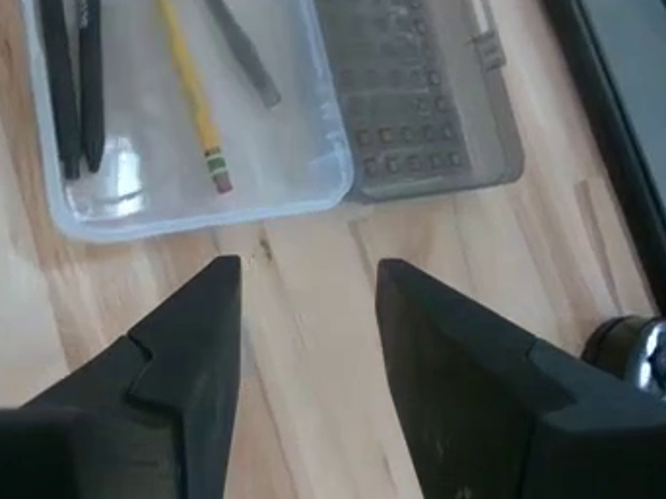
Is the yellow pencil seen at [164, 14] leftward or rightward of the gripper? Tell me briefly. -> My answer: left.
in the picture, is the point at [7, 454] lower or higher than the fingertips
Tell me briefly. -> In the picture, the point at [7, 454] appears lower than the fingertips.
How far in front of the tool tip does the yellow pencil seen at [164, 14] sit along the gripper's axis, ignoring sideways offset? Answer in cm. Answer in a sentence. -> That'd be 20.7 centimetres.
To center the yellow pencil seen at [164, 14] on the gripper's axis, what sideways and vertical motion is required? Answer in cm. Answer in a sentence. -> The gripper should go 5.3 centimetres to the left and 2.1 centimetres up.
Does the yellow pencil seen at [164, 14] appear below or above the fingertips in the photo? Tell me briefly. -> The yellow pencil seen at [164, 14] appears above the fingertips in the photo.
